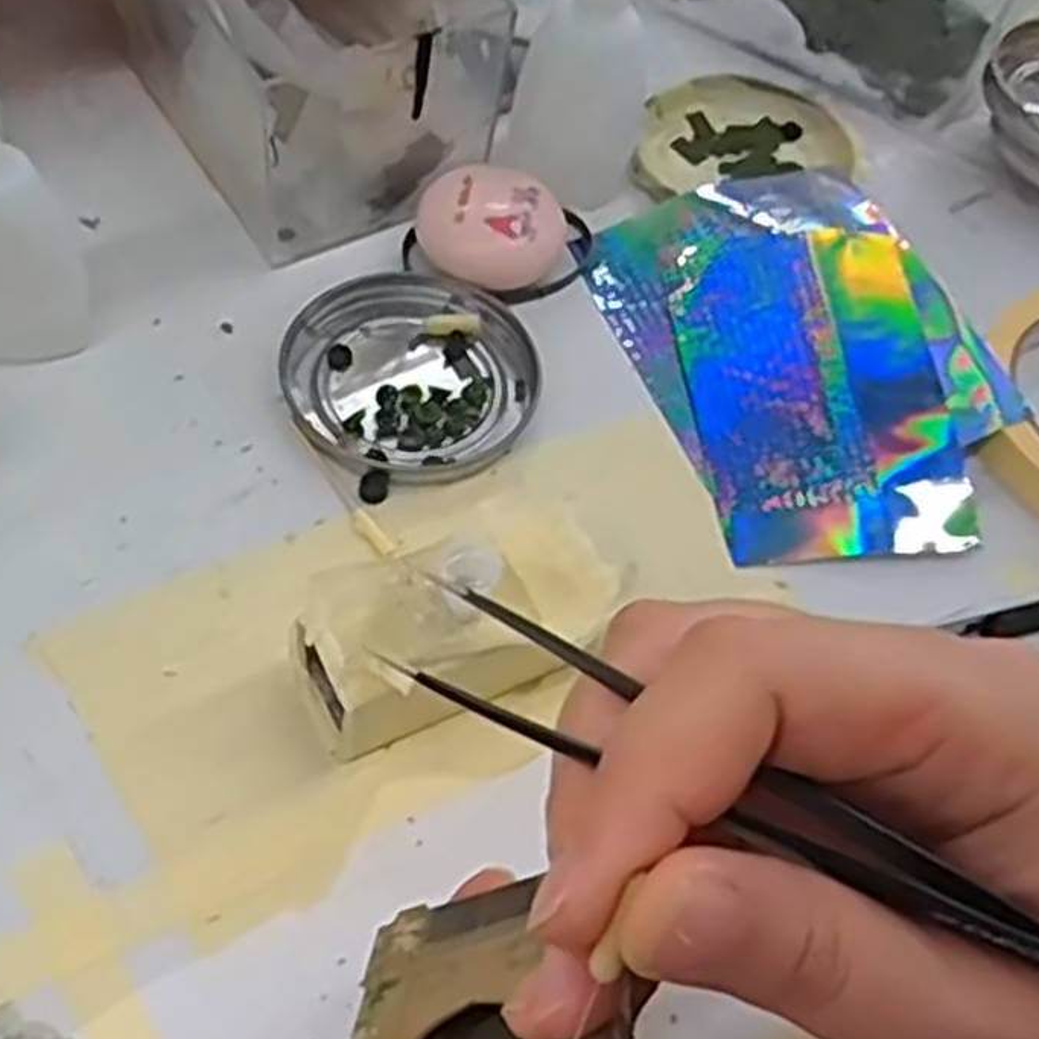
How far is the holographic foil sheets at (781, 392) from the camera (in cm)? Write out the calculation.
Edges: (726, 179), (928, 556)
Physical span ≈ 13.7 cm
Span in pixels = √((928 − 726)² + (556 − 179)²) = 428 px
Focal length ≈ 1160 px
Depth = focal length × physical span ÷ span in pixels = 1160 × 13.7 ÷ 428 = 37.1 cm
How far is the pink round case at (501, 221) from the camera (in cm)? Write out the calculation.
Edges: (414, 230), (570, 230)
Physical span ≈ 5.2 cm
Span in pixels = 570 − 414 = 156 px
Depth = focal length × physical span ÷ span in pixels = 1160 × 5.2 ÷ 156 = 38.7 cm
